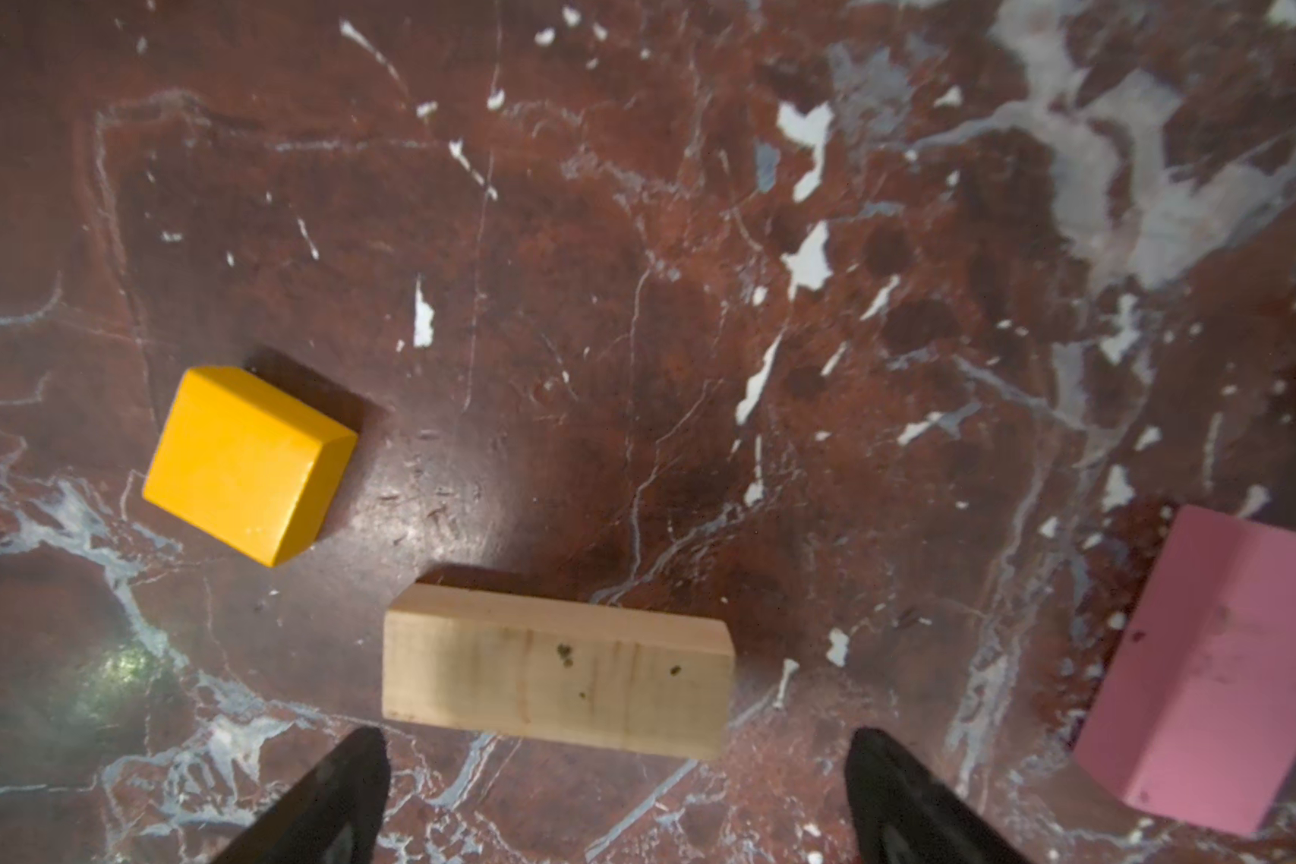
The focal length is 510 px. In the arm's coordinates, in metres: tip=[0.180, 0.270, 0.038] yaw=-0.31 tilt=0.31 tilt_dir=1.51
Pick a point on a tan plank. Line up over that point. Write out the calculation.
Tan plank: at (516, 666)
Spot straight below the gripper: (612, 695)
Gap right in the image ≈ -0.020 m
Gap up in the image ≈ 0.005 m
Image right, in the arm's axes = (cos(yaw), sin(yaw)) = (cos(-0.31), sin(-0.31)) = (0.952, -0.305)
Image up, in the arm's axes = (-sin(yaw), cos(yaw)) = (0.305, 0.952)
Move = gap right × image right + gap up × image up = -0.020 × (0.952, -0.305) + 0.005 × (0.305, 0.952) = (-0.018, 0.011) m
Goal = tip + move = (0.180, 0.270) + (-0.018, 0.011) = (0.162, 0.281) m
Length of the move = √((-0.018)² + 0.011²) = 0.021 m
Lined up to begin with (within 0.02 m)? 0.021 ≥ 0.02, so no
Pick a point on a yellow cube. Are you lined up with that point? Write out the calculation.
Yellow cube: at (247, 466)
Spot straight below the gripper: (612, 695)
Gap right in the image ≈ -0.075 m
Gap up in the image ≈ 0.046 m
Image right, in the arm's axes = (cos(yaw), sin(yaw)) = (cos(-0.31), sin(-0.31)) = (0.952, -0.305)
Image up, in the arm's axes = (-sin(yaw), cos(yaw)) = (0.305, 0.952)
Move = gap right × image right + gap up × image up = -0.075 × (0.952, -0.305) + 0.046 × (0.305, 0.952) = (-0.057, 0.067) m
Goal = tip + move = (0.180, 0.270) + (-0.057, 0.067) = (0.123, 0.337) m
Length of the move = √((-0.057)² + 0.067²) = 0.088 m
Lined up (within 0.02 m)? 0.088 ≥ 0.02, so no
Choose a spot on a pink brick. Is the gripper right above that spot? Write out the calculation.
Pink brick: at (1209, 719)
Spot straight below the gripper: (612, 695)
Gap right in the image ≈ 0.122 m
Gap up in the image ≈ -0.002 m
Image right, in the arm's axes = (cos(yaw), sin(yaw)) = (cos(-0.31), sin(-0.31)) = (0.952, -0.305)
Image up, in the arm's axes = (-sin(yaw), cos(yaw)) = (0.305, 0.952)
Move = gap right × image right + gap up × image up = 0.122 × (0.952, -0.305) + (-0.002) × (0.305, 0.952) = (0.116, -0.039) m
Goal = tip + move = (0.180, 0.270) + (0.116, -0.039) = (0.296, 0.231) m
Length of the move = √(0.116² + (-0.039)²) = 0.122 m
Lined up (within 0.02 m)? 0.122 ≥ 0.02, so no
